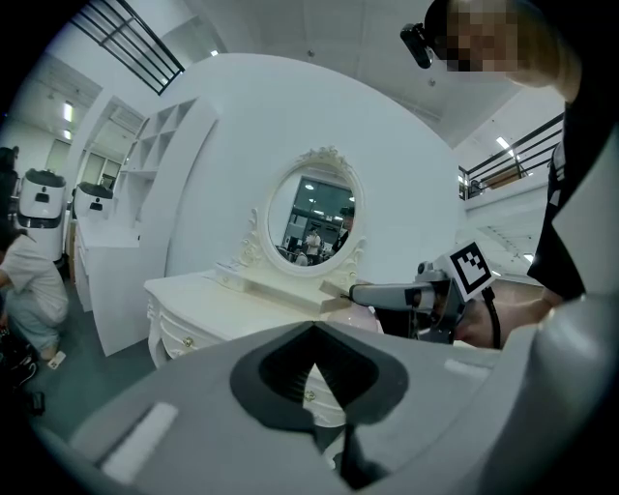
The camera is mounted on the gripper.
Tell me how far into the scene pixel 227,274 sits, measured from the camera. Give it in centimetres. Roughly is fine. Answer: 63
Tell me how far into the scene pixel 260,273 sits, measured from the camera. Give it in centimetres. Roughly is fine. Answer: 73
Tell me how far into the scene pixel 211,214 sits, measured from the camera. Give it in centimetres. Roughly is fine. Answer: 82
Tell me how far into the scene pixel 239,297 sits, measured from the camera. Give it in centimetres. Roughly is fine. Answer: 59
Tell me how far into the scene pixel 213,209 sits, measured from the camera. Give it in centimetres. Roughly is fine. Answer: 82
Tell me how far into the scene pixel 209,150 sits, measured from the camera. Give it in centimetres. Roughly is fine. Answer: 85
